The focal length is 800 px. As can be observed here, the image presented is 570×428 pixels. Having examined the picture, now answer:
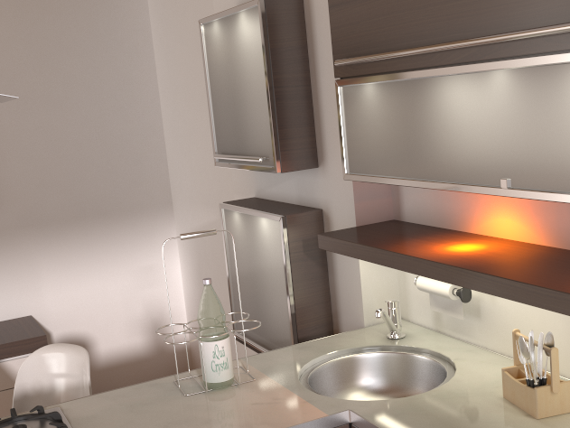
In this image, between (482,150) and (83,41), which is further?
(83,41)

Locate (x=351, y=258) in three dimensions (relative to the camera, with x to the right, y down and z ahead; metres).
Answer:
(0.23, 0.15, 2.76)

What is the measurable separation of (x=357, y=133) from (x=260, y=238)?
0.86 metres

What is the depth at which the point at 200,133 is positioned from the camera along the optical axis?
431 cm

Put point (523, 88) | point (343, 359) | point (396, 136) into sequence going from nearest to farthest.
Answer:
point (523, 88), point (396, 136), point (343, 359)

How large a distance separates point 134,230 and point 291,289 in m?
2.21

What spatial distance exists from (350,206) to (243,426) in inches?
37.4

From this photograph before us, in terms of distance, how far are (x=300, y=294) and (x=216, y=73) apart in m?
0.95

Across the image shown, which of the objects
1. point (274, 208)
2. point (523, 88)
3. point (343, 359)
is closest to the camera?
point (523, 88)

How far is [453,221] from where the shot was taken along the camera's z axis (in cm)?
247

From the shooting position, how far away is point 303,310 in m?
2.89

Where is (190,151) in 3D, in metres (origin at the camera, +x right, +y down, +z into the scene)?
(-0.54, -0.35, 4.52)

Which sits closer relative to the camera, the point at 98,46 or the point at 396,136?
the point at 396,136

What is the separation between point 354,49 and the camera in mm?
2233

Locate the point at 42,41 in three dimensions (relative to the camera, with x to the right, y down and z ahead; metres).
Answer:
(-1.38, -0.98, 4.52)

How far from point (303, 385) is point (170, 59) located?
2752mm

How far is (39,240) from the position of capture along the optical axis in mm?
4614

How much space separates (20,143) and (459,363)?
3093mm

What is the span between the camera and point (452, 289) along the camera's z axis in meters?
2.39

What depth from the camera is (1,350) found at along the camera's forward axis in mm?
4055

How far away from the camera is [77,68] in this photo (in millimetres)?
4625

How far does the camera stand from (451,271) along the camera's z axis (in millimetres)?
2014

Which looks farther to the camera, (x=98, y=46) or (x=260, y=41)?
(x=98, y=46)
